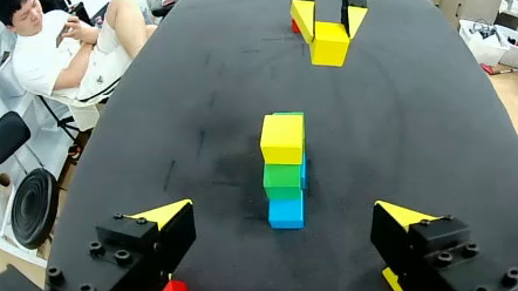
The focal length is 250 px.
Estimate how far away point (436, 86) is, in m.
0.326
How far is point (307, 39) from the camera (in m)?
0.220
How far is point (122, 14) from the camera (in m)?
0.877
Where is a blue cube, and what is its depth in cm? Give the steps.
Location: (285, 211)
Edge pixels: (268, 210), (302, 210)
Span in the image = 302 - 268 = 34 px
Physical span ~ 3.0 cm
Distance from the camera = focal length * physical span / span in the image = 250 * 3.0 / 34 = 22.1 cm
